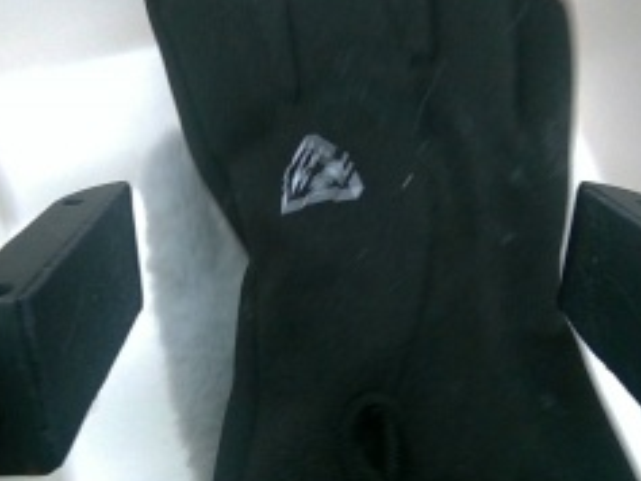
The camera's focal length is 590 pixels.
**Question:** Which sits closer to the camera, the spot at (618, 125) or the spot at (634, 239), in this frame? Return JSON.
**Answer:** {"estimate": "spot at (634, 239)"}

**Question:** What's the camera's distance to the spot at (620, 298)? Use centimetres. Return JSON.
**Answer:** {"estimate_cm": 9.5}

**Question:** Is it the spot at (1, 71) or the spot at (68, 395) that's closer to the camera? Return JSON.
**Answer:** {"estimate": "spot at (68, 395)"}

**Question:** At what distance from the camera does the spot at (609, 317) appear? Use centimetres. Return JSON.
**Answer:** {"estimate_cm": 9.8}

